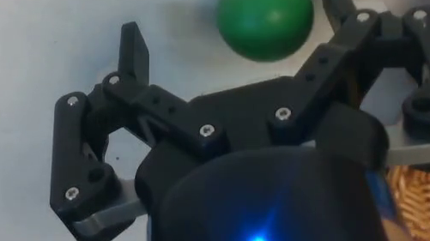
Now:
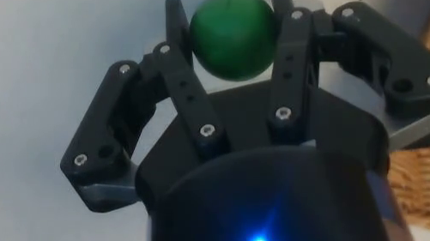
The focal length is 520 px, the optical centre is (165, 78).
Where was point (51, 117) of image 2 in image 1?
[32, 158]
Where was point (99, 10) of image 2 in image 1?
[79, 50]
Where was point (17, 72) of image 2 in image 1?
out of view
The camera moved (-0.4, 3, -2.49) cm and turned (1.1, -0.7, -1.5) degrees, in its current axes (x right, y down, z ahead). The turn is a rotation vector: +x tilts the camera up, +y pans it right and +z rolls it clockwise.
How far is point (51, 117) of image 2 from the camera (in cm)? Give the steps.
Match in image 1: (32, 158)
Lens distortion: small
Corrected for the turn = (32, 158) rotated by (-1.1, 0.7, 1.5) degrees = (36, 165)
Disparity in y = 165 − 117 = 48 px
Pixels from centre = 165 − 78 = 87 px
Depth = (focal length × move down − pixels from centre × move ahead) ÷ disparity = (520 × 3 − 87 × (-2.49)) ÷ 48 = (1560 − (-216.63)) ÷ 48 = 1776.63 ÷ 48 = 37.0 cm
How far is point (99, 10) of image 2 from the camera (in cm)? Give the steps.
Match in image 1: (79, 50)
Lens distortion: small
Corrected for the turn = (79, 50) rotated by (-1.1, 0.7, 1.5) degrees = (86, 58)
Disparity in y = 58 − 10 = 48 px
Pixels from centre = 58 − 78 = -20 px
Depth = (focal length × move down − pixels from centre × move ahead) ÷ disparity = (520 × 3 − (-20) × (-2.49)) ÷ 48 = (1560 − 49.8) ÷ 48 = 1510.2 ÷ 48 = 31.5 cm
